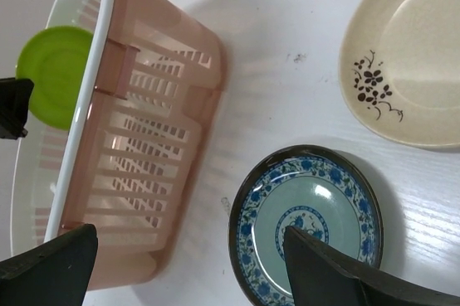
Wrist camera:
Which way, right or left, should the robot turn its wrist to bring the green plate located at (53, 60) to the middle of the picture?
left
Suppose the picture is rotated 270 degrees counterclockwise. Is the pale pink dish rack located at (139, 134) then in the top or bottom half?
top
